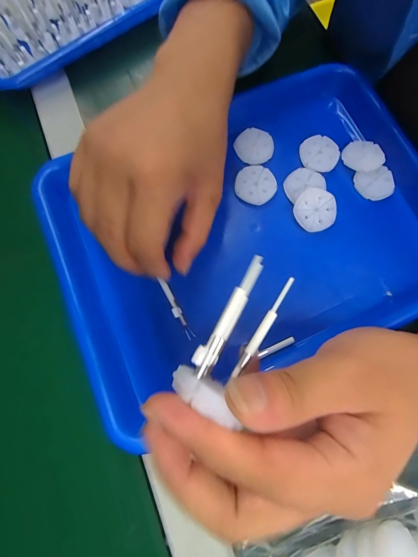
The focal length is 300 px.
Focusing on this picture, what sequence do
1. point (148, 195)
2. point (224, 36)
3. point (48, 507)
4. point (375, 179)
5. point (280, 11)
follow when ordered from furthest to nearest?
point (48, 507) → point (375, 179) → point (280, 11) → point (224, 36) → point (148, 195)

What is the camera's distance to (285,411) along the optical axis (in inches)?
4.76

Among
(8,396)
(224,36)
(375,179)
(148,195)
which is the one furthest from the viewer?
(8,396)

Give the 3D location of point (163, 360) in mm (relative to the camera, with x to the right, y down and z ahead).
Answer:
(-34, 62, 245)

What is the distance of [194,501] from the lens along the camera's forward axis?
0.136m

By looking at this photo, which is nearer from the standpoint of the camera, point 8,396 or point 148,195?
point 148,195

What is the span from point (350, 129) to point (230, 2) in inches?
7.10

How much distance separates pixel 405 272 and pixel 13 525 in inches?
30.50

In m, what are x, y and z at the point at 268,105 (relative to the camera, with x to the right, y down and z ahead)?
(0.061, -0.177, 0.283)

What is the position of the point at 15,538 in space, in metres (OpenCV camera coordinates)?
(-0.336, 0.451, 0.597)

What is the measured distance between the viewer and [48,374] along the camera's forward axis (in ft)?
2.497

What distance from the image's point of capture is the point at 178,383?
13.7cm

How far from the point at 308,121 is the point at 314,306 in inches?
7.78

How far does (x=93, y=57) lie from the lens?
32.1 cm

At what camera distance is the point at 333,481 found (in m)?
0.118

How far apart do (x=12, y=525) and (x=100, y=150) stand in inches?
28.87

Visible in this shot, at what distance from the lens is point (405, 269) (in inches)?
10.44

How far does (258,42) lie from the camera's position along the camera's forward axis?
9.42 inches

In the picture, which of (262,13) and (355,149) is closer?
(262,13)

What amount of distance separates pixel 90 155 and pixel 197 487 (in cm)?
18.2

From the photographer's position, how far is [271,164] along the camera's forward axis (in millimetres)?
281

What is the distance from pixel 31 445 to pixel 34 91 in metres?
0.695
